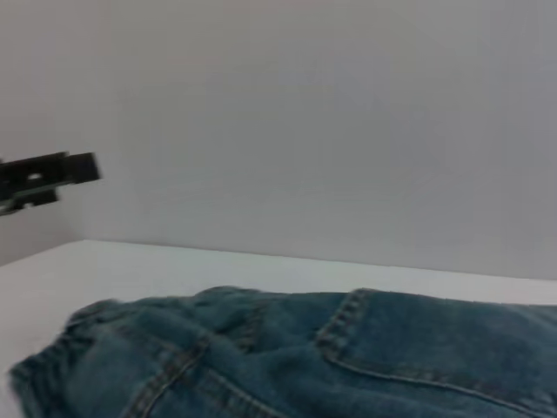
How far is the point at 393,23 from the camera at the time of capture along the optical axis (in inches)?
15.36

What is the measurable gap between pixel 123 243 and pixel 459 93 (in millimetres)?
498

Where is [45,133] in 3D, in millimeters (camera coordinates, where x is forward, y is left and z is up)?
(740, 332, 107)

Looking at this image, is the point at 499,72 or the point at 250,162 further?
the point at 250,162

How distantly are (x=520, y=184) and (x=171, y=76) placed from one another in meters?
0.361

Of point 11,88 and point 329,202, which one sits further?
point 11,88

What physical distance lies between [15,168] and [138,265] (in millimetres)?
260

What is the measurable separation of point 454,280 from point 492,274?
30 millimetres

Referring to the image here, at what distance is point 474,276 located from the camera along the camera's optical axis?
0.433 meters

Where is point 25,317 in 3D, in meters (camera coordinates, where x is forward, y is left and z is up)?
(0.507, 0.246, -0.102)

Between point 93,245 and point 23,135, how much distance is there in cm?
20.0

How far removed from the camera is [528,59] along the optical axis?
346 millimetres

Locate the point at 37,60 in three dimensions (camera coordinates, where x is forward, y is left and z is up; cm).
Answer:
(69.0, 32.0, 19.4)

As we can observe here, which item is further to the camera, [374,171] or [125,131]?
[125,131]

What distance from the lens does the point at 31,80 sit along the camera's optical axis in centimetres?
71.3

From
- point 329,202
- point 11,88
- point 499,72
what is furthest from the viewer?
point 11,88

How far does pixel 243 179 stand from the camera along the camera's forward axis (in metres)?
0.555

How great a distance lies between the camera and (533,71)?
13.66 inches

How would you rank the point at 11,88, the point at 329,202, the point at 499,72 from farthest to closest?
the point at 11,88
the point at 329,202
the point at 499,72

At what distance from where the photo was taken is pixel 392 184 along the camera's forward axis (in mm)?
448

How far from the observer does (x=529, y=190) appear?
1.256ft

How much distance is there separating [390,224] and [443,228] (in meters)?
0.048

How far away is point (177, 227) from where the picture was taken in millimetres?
656
